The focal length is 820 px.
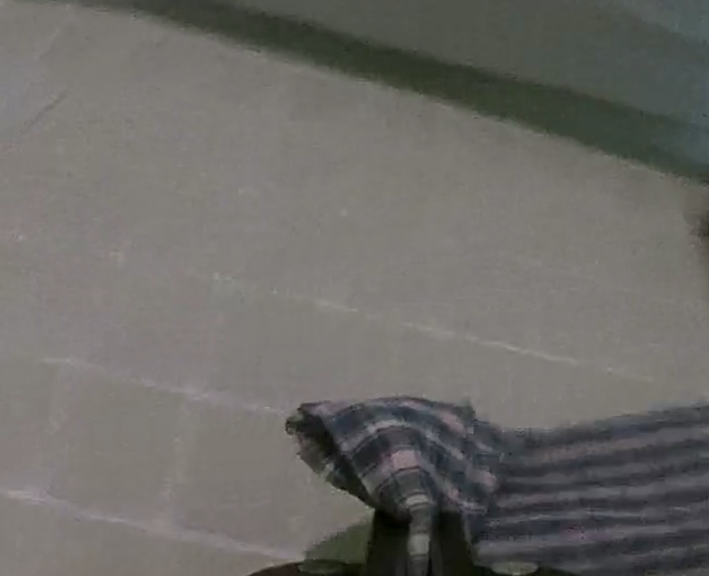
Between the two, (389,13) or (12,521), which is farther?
(389,13)

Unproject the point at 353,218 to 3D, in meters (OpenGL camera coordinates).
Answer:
(-0.001, 0.025, -0.300)

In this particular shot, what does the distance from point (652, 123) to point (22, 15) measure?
298mm

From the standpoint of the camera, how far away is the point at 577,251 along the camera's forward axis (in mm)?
317

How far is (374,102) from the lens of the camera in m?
0.349

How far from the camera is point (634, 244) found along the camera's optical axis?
12.90 inches

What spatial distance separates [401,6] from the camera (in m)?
0.338

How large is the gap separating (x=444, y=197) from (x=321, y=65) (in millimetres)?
91

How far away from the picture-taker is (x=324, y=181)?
31.0 cm

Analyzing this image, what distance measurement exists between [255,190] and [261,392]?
0.087 meters

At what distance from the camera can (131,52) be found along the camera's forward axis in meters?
0.337

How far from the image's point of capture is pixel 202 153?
1.004 ft

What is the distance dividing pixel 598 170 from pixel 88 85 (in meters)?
0.223

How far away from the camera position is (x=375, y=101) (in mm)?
349

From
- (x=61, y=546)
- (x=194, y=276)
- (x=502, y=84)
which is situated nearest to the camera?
(x=61, y=546)

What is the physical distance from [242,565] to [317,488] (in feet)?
0.106

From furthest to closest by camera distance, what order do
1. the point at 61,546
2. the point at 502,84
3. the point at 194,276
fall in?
the point at 502,84
the point at 194,276
the point at 61,546

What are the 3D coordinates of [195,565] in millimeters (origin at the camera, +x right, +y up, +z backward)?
(-43, -72, -204)

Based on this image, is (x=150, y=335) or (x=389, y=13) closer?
(x=150, y=335)

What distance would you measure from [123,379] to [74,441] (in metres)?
0.025

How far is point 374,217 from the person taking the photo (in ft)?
0.996

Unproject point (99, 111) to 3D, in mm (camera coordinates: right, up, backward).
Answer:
(-101, 70, -309)

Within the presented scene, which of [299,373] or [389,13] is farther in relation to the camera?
[389,13]
